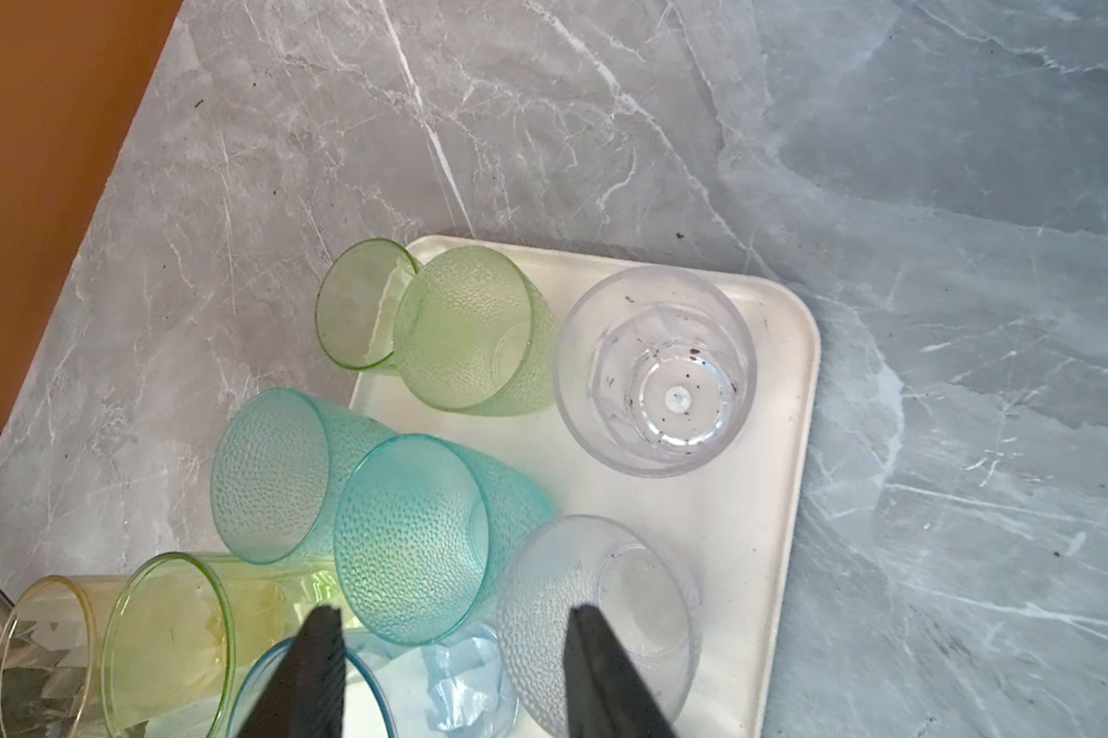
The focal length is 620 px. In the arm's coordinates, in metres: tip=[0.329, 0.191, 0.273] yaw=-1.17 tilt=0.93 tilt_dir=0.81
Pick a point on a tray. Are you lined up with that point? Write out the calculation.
Tray: pixel (717, 511)
Going straight down, the gripper lands at: (659, 577)
Gap right in the image ≈ 0.012 m
Gap up in the image ≈ 0.024 m
Image right, in the arm's axes = (cos(yaw), sin(yaw)) = (cos(-1.17), sin(-1.17)) = (0.390, -0.921)
Image up, in the arm's axes = (-sin(yaw), cos(yaw)) = (0.921, 0.390)
Move = gap right × image right + gap up × image up = 0.012 × (0.390, -0.921) + 0.024 × (0.921, 0.390) = (0.027, -0.002) m
Goal = tip + move = (0.329, 0.191) + (0.027, -0.002) = (0.356, 0.189) m
Distance to move = √(0.027² + (-0.002)²) = 0.027 m
Lined up (within 0.02 m)? 0.027 ≥ 0.02, so no
